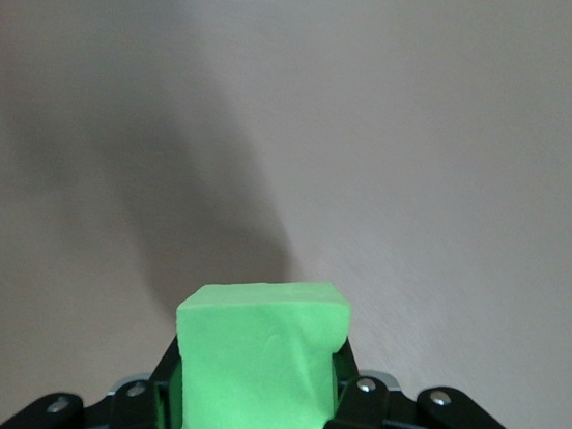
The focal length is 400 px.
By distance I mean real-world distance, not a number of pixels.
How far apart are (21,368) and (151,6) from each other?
0.731 ft

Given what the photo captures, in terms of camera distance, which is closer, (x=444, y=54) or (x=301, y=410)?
(x=301, y=410)

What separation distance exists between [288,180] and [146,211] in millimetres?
85

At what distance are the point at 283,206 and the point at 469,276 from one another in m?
0.12

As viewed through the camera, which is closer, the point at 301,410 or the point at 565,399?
the point at 301,410

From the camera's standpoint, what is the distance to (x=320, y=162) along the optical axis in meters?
0.24

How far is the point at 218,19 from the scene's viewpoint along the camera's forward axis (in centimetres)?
23.6

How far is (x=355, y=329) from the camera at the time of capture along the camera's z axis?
0.24m

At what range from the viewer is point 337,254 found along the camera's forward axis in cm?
24.0

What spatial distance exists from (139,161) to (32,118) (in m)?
0.07

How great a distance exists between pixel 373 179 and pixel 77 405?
7.33 inches

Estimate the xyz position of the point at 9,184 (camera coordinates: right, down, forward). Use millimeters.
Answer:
(-159, -17, 229)

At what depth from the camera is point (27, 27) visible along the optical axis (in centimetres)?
23.0

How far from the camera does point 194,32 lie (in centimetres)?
23.5

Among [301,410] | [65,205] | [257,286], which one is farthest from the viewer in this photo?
[65,205]

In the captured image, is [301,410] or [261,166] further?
[261,166]

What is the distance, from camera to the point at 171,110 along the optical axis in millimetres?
234

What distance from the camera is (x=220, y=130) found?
0.773 feet

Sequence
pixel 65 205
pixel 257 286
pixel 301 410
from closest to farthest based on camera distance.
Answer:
pixel 301 410 → pixel 257 286 → pixel 65 205

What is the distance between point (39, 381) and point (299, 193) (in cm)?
18.4

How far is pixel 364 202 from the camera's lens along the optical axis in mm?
241

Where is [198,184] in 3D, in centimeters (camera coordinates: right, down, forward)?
(-5.1, -1.7, 23.5)

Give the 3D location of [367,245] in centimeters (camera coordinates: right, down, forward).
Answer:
(4.9, 1.8, 24.1)
